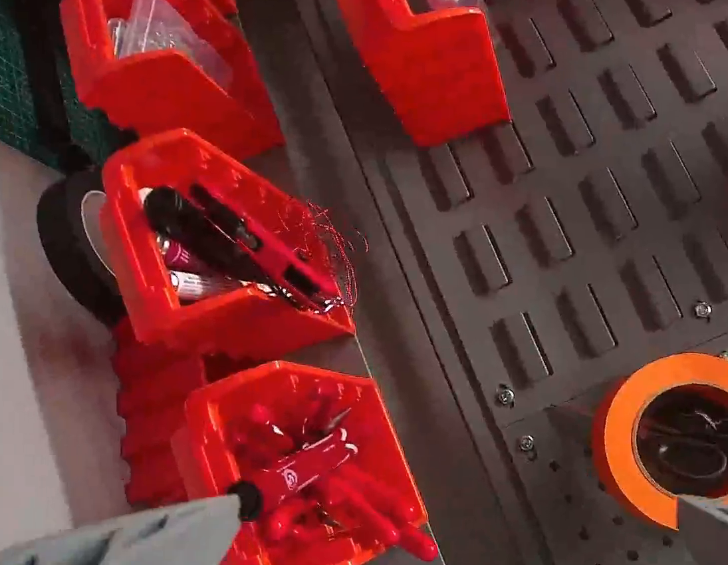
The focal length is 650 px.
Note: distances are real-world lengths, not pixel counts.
[request] What distance separates point <352, 126> from point <228, 33>? Round it.
[reply] approximately 12 cm
[request] Which has the larger distance to the camera, point <356, 197> or point <541, 462>?
[reply] point <356, 197>
[request] Check which of point <228, 33> and point <114, 450> is farther from the camera.
[reply] point <228, 33>
[request] What depth does the camera see point <502, 28> at? Round it.
[reply] approximately 52 cm
[request] Report the depth value at point <352, 126>. Round it.
[reply] approximately 54 cm
[request] Is point <475, 241> more than 30 cm from where the picture was taken?
[reply] yep
